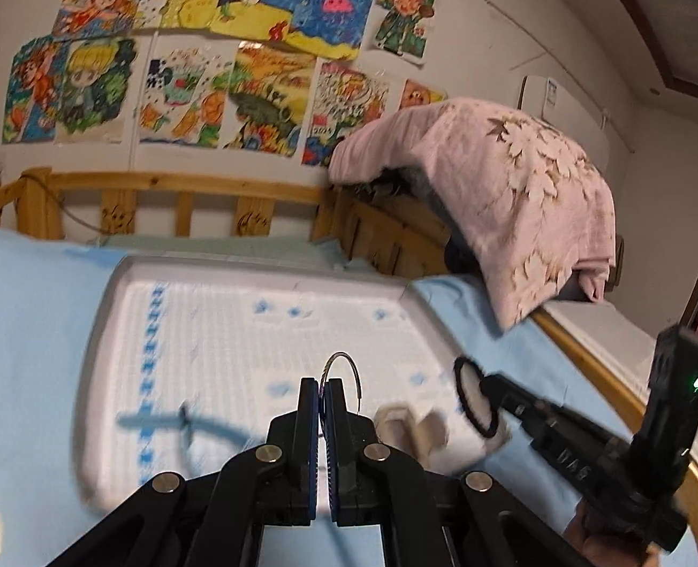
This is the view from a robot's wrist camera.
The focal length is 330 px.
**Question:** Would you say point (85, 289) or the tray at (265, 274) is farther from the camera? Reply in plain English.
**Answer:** The tray at (265, 274) is further away.

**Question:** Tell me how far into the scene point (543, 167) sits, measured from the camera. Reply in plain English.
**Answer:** 17.7 in from the camera.

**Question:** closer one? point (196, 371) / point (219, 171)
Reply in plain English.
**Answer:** Looks like point (196, 371).

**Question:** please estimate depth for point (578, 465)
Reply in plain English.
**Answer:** That's 4.3 in.

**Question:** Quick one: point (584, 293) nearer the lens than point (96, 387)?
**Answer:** no

